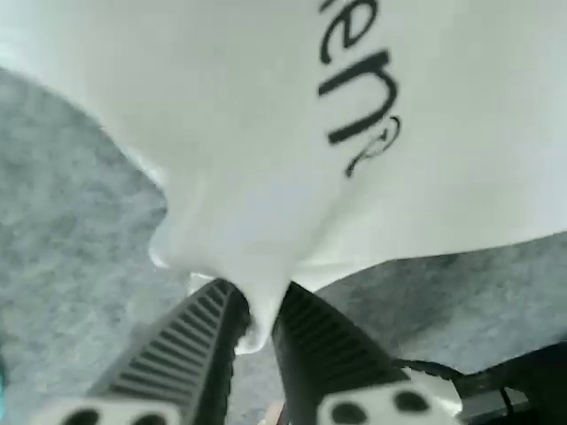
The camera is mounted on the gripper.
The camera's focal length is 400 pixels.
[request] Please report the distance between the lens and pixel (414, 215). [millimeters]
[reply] 137mm.
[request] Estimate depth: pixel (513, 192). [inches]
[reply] 5.3in.
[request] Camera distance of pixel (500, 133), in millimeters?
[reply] 120mm.
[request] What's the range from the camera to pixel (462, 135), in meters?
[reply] 0.120m.
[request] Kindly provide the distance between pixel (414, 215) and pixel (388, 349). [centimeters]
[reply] 9.3cm.
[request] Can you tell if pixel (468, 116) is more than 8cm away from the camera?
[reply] Yes.
